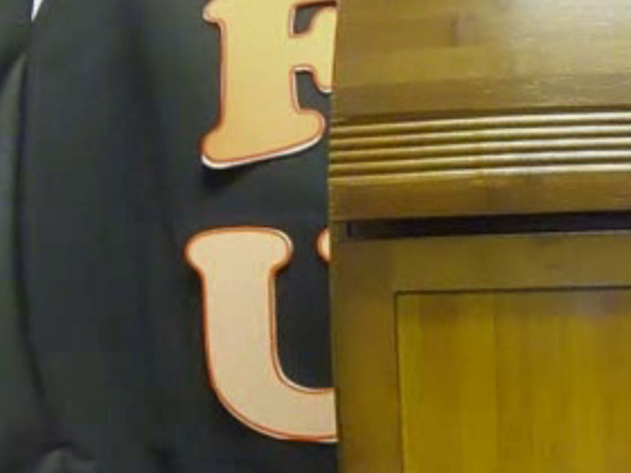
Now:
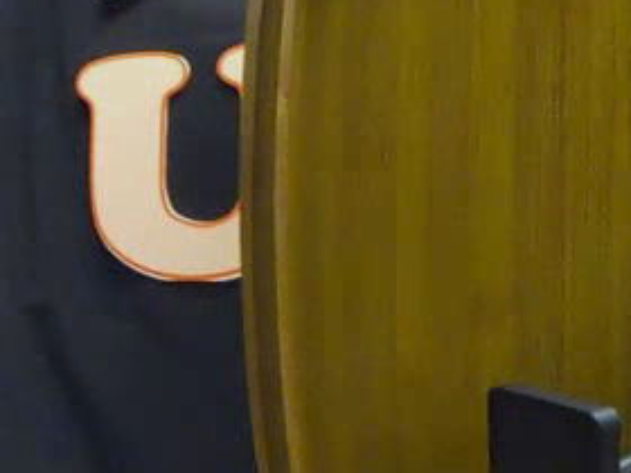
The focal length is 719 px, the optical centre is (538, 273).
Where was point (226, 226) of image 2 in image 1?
[327, 396]
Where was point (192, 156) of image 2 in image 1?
[298, 330]
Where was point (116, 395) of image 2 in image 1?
out of view
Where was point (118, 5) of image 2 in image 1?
[219, 177]
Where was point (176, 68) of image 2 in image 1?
[279, 244]
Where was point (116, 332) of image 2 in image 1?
out of view
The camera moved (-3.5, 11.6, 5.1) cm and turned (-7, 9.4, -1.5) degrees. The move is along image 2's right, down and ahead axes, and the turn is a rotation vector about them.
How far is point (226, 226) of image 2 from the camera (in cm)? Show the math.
In image 1: (327, 396)
Lens distortion: too large to triangulate
Depth: about 83.0 cm
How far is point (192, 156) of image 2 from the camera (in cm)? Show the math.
In image 1: (298, 330)
Lens distortion: too large to triangulate
Depth: about 80.8 cm
